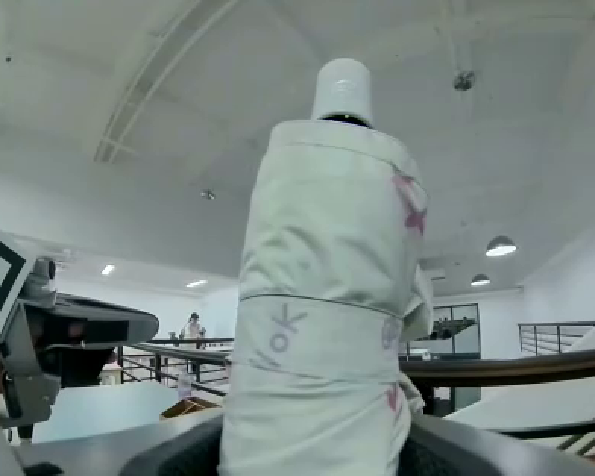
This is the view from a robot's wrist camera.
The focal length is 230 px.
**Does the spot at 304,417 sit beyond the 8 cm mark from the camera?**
No

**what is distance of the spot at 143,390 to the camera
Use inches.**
About 44.1 in

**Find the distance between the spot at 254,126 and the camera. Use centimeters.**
About 288.8 cm

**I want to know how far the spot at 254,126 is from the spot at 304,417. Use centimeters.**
About 324.2 cm

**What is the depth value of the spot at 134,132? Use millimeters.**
About 2614 mm

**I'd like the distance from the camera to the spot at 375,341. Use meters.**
About 0.070 m

